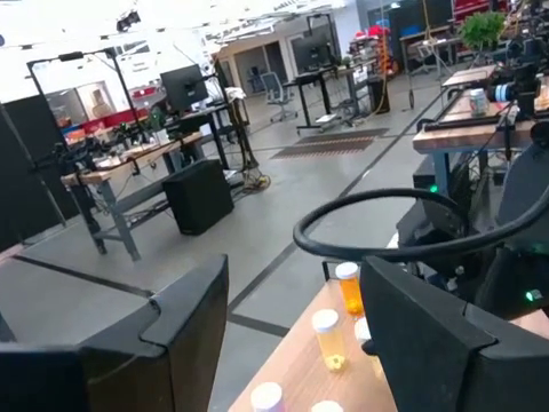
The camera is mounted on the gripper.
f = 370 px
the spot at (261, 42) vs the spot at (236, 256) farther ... the spot at (261, 42)
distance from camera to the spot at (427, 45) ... 5.1 m
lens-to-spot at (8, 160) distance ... 4.1 m
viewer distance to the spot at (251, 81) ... 6.2 m
